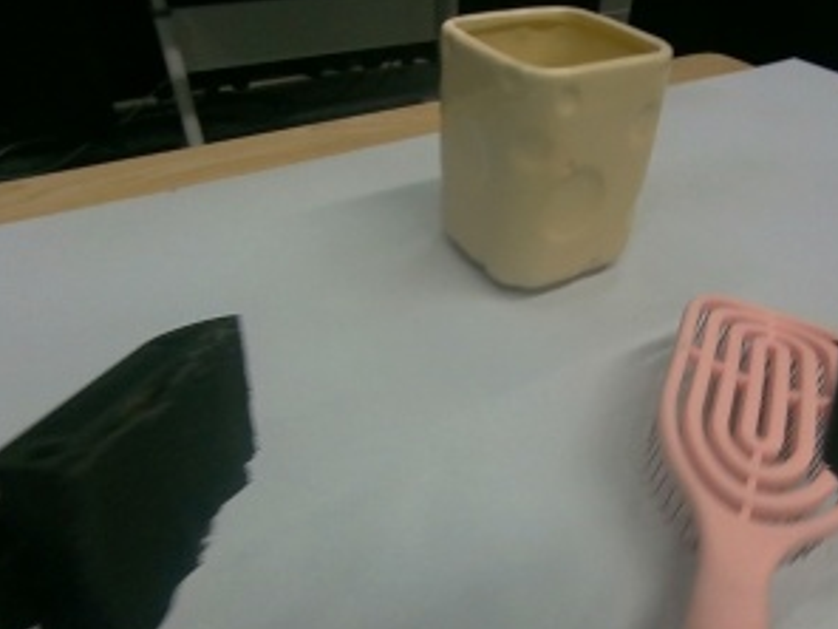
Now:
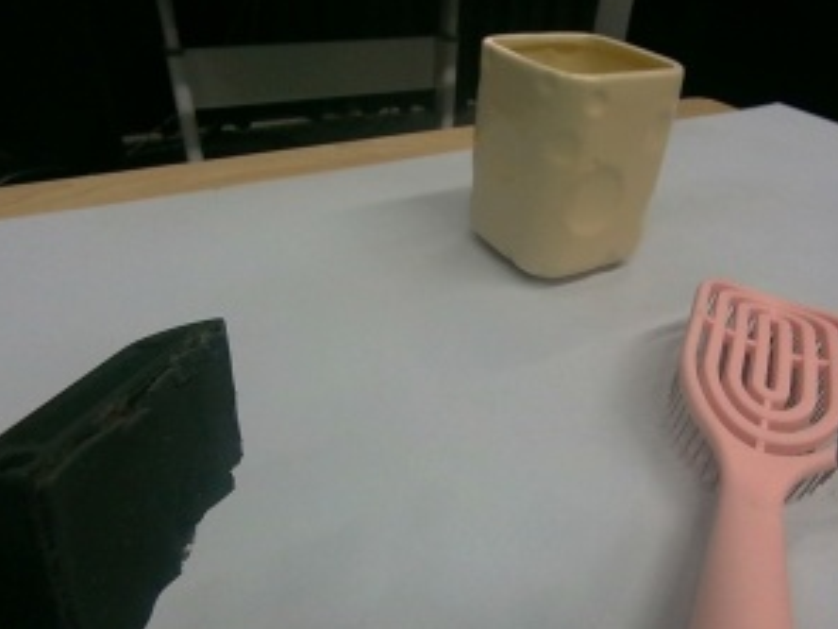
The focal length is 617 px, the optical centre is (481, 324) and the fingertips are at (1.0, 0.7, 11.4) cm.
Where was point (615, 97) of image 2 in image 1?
[590, 92]
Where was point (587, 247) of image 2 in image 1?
[567, 254]
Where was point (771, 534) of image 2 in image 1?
[754, 626]
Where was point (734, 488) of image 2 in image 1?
[714, 567]
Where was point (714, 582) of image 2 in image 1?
out of view
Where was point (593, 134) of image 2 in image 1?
[565, 135]
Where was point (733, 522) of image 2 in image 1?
[712, 610]
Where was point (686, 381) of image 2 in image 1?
[665, 431]
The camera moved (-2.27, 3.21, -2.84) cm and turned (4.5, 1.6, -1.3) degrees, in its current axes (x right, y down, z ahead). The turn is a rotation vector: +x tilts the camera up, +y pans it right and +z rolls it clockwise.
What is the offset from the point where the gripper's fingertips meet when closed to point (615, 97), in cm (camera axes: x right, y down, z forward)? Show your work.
Match in image 1: (590, 92)
Lens distortion: small
With the camera's turn undone = (590, 92) rotated by (-4.5, -1.6, 1.3) degrees = (574, 149)
Disparity in y = 149 - 97 = 52 px
Pixels from centre = 149 - 324 = -175 px
Depth = (focal length * move down - pixels from centre * move ahead) / disparity = (617 * 3.21 - (-175) * (-2.84)) / 52 = (1980.57 - 497) / 52 = 1483.57 / 52 = 28.5 cm
Right of the camera = (x - centre x) * depth / focal length = (615 - 481) * 28.5 / 617 = 6.2 cm
Down from the camera = (y - centre y) * depth / focal length = (97 - 324) * 28.5 / 617 = -10.5 cm
Offset = (right, down, depth) - fingertips = (6.2, -10.5, 28.5) - (1.0, 0.7, 11.4) = (5.2, -11.2, 17.1) cm
Would the fingertips close on that exact spot? no
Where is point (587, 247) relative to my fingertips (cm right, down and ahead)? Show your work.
Match in image 1: (567, 254)
Lens distortion: small
With the camera's turn undone = (567, 254) rotated by (-4.5, -1.6, 1.3) degrees = (550, 305)
Disparity in y = 305 - 247 = 58 px
Pixels from centre = 305 - 324 = -19 px
Depth = (focal length * move down - pixels from centre * move ahead) / disparity = (617 * 3.21 - (-19) * (-2.84)) / 58 = (1980.57 - 53.96) / 58 = 1926.61 / 58 = 33.2 cm
Right of the camera = (x - centre x) * depth / focal length = (587 - 481) * 33.2 / 617 = 5.7 cm
Down from the camera = (y - centre y) * depth / focal length = (247 - 324) * 33.2 / 617 = -4.1 cm
Offset = (right, down, depth) - fingertips = (5.7, -4.1, 33.2) - (1.0, 0.7, 11.4) = (4.7, -4.8, 21.8) cm
Would the fingertips close on that exact spot? no
